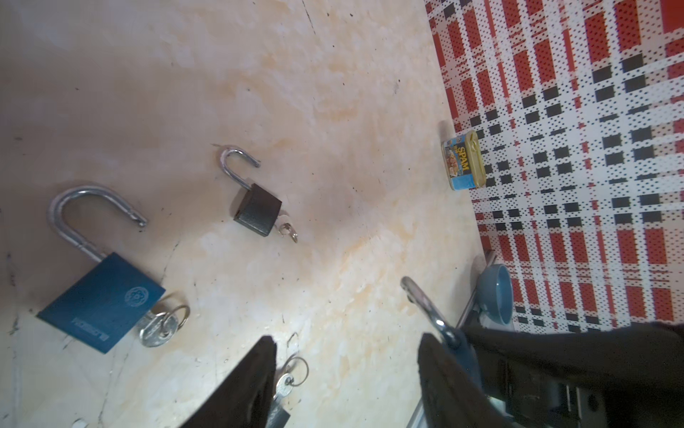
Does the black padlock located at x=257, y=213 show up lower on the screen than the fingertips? No.
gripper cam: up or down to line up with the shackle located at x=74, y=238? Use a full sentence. In the gripper's camera frame, the direction toward the shackle located at x=74, y=238 is up.
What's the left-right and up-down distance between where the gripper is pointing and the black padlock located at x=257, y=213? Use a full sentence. To aim the arm at the black padlock located at x=257, y=213, jog it 69 mm to the left and 1 mm up.
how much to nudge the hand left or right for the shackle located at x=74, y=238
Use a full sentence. Lining my fingers up with the shackle located at x=74, y=238 takes a sideways move of 147 mm to the left.
